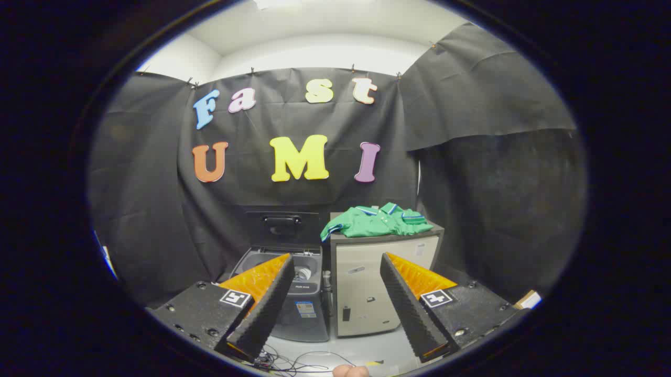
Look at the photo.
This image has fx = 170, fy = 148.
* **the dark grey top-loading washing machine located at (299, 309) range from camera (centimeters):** 60
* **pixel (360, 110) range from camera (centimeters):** 108
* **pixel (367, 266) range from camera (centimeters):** 55
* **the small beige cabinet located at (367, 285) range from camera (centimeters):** 57
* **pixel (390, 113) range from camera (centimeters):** 112
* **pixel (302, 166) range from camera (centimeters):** 107
